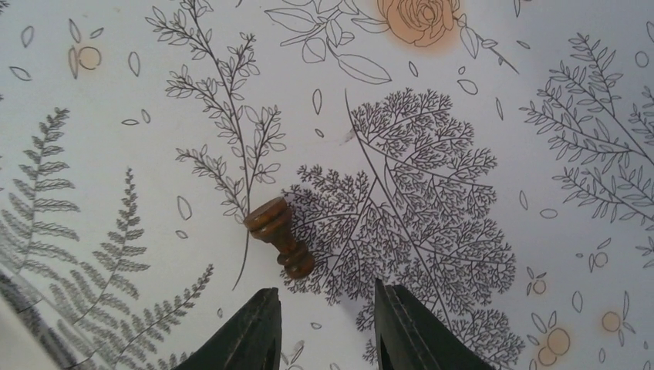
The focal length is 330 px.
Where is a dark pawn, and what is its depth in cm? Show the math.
Pixel: (266, 221)
Endpoints: (260, 206), (306, 275)
Size in pixels = √((306 - 260)² + (275 - 206)²) = 83 px
True size ≈ 2.9 cm
Depth = focal length · true size / size in pixels = 330 · 2.9 / 83 = 11.5 cm
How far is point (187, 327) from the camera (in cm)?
11.6
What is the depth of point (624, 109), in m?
0.131
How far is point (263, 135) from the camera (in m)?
0.116
